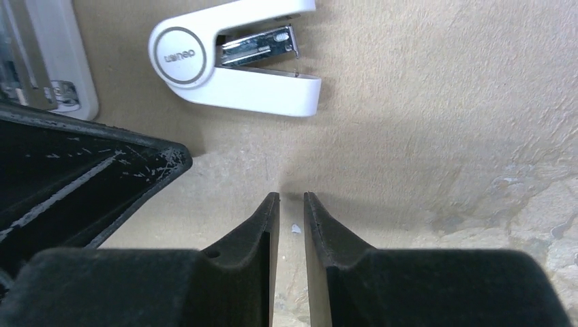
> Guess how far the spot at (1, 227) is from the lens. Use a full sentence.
From the viewpoint of this photo, the spot at (1, 227) is 3.5 in away.
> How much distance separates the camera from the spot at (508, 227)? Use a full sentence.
In camera coordinates, the spot at (508, 227) has a depth of 6.0 in.
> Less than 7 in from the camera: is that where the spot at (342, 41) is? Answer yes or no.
Yes
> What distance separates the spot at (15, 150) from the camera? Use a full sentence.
In camera coordinates, the spot at (15, 150) has a depth of 3.7 in.
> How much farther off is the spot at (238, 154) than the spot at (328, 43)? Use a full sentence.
The additional distance from the camera to the spot at (238, 154), beyond the spot at (328, 43), is 0.9 in.
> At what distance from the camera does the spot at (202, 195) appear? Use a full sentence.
The spot at (202, 195) appears at a camera distance of 6.5 in.
